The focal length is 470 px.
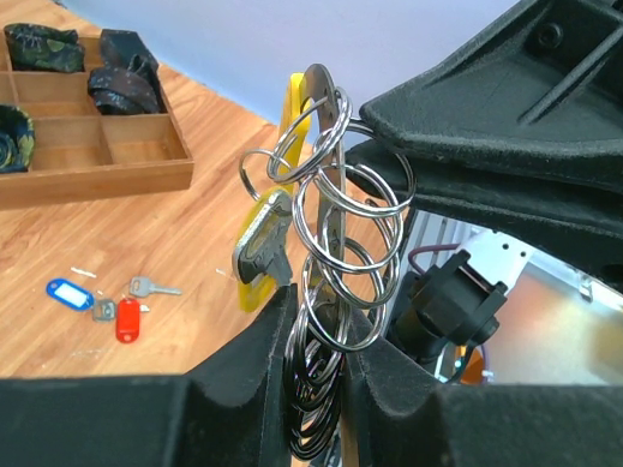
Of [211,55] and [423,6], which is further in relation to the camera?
[211,55]

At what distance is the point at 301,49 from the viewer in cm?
72.1

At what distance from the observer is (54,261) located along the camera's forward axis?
0.487m

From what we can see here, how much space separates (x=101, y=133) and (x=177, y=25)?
0.290 m

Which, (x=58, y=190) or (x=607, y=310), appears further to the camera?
(x=607, y=310)

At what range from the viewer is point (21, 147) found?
19.61 inches

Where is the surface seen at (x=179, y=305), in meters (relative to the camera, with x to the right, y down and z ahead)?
(-0.141, 0.077, 0.501)

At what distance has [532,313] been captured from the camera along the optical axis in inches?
26.54

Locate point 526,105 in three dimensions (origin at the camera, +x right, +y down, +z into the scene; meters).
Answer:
(0.049, -0.029, 0.106)

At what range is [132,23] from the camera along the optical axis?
2.621 ft

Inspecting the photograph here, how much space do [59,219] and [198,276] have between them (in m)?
0.165

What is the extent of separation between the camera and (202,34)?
2.509 feet

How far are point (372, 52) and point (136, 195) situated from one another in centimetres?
38.7

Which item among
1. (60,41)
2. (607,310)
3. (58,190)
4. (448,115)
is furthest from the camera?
(607,310)

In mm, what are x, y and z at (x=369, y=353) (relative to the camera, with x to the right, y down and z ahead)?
(12, 24, 93)

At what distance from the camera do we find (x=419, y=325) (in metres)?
0.504

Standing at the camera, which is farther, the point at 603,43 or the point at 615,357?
the point at 615,357

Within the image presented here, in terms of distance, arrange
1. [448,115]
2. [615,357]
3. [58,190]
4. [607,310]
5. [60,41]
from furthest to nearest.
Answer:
[607,310]
[615,357]
[60,41]
[58,190]
[448,115]

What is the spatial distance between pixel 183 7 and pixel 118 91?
269mm

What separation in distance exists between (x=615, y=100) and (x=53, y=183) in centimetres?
52.3

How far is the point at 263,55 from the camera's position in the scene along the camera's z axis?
0.750 meters

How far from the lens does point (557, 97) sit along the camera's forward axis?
107mm

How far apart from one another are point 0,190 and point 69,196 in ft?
0.215
